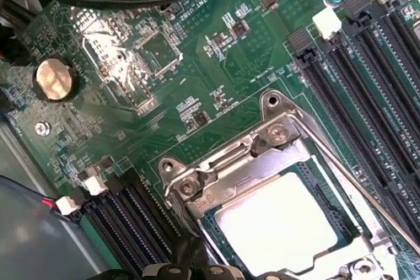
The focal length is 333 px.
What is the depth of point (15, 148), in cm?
17.8
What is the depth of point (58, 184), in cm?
18.3
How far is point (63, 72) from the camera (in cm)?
15.9
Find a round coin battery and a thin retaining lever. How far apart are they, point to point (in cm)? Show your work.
Round coin battery: pixel (54, 80), depth ~ 16.2 cm
Thin retaining lever: pixel (380, 212), depth ~ 11.4 cm
Difference across the image ~ 14.0 cm
Depth difference = 16.2 - 11.4 = 4.8 cm
Distance = sqrt(difference across the image**2 + depth difference**2) = sqrt(14.0**2 + 4.8**2) = 14.8 cm
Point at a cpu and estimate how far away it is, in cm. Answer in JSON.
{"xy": [281, 222], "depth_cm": 14.6}
